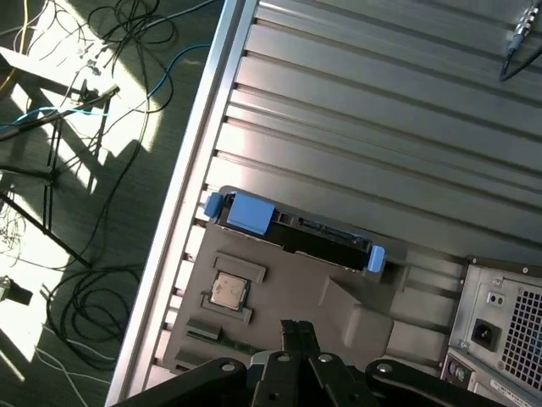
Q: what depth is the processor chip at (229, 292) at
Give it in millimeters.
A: about 355 mm
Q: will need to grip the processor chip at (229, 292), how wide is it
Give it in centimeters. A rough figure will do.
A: about 3 cm
